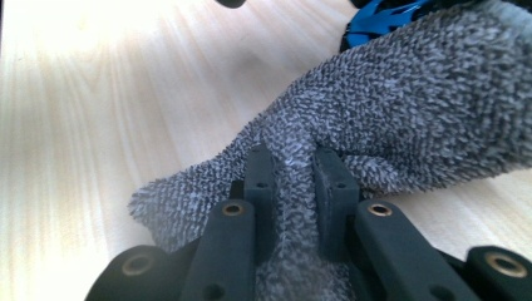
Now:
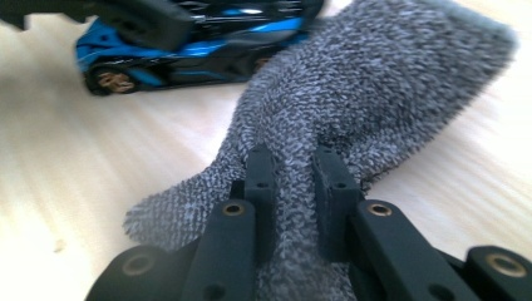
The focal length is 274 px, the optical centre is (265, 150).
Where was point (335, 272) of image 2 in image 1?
moved
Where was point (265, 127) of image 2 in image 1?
moved
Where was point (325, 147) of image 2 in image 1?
moved
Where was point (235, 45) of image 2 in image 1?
out of view
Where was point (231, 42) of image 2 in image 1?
out of view
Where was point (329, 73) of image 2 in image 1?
moved
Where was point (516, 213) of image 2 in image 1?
out of view
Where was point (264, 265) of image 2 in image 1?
moved
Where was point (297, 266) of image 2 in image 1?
moved
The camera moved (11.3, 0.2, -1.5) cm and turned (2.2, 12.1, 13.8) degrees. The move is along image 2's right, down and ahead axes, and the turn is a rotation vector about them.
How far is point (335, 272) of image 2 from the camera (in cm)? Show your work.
In image 1: it moved, so can't triangulate
Depth by eye ≈ 7.6 cm
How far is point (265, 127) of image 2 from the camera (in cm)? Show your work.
In image 1: it moved, so can't triangulate
Depth by eye ≈ 9.7 cm
